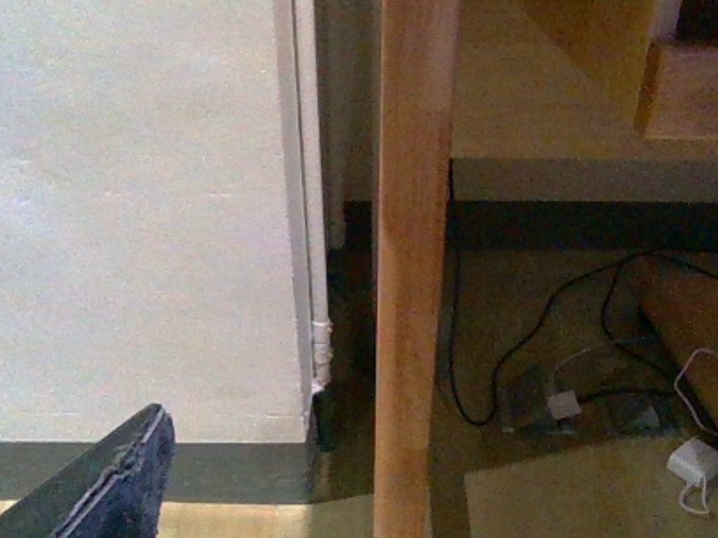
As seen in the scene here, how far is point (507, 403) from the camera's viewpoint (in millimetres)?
1149

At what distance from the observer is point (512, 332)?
4.354 ft

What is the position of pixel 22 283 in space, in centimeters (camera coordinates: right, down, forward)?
(-37.3, 1.6, 79.3)

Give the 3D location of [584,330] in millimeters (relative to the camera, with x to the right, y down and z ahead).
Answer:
(433, 118, 1328)

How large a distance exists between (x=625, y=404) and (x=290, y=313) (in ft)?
2.064

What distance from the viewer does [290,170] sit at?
731 millimetres

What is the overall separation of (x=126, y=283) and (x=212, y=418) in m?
0.215

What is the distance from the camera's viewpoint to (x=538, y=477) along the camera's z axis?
100.6 centimetres

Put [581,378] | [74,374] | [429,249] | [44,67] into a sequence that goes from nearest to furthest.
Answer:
[429,249] < [44,67] < [74,374] < [581,378]

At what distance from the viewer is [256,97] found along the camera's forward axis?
2.249 ft

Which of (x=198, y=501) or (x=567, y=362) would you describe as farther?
(x=567, y=362)

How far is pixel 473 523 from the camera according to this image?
93.8 cm

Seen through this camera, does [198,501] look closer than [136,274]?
No

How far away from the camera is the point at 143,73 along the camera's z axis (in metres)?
0.672

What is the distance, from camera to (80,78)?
67.6cm

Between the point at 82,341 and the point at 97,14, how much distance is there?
1.234 ft

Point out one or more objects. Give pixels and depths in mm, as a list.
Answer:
- white wall (57, 138): 706 mm
- white adapter (692, 463): 985 mm
